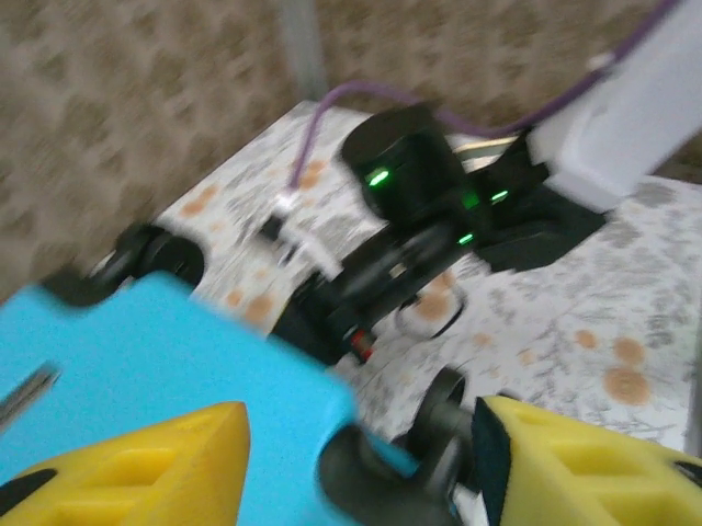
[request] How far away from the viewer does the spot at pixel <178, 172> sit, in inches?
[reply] Its depth is about 27 inches.
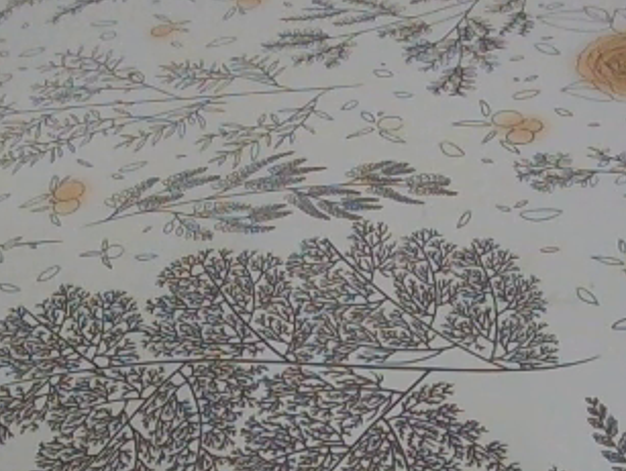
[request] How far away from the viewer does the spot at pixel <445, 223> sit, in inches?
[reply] Its depth is about 9 inches.
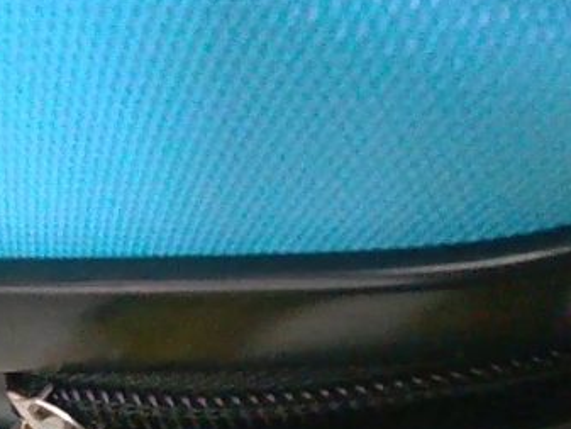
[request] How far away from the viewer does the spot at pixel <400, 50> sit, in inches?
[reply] Its depth is about 2 inches.
